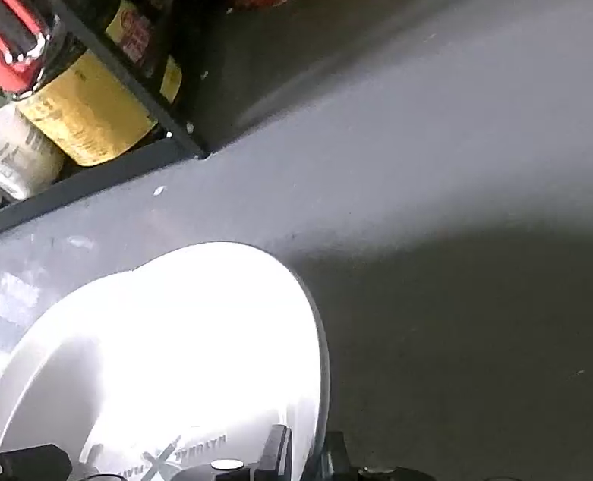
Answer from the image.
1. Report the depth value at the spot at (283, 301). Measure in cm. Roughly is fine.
The spot at (283, 301) sits about 16 centimeters away.
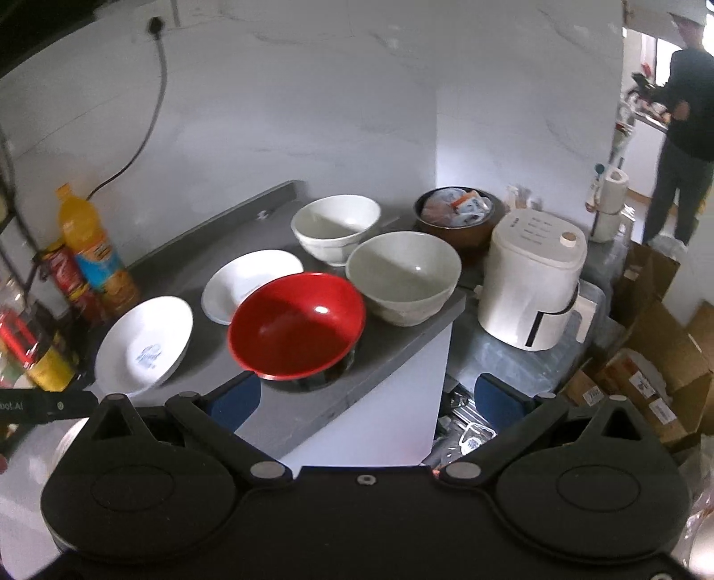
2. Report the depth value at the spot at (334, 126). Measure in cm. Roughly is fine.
The spot at (334, 126) sits about 76 centimeters away.
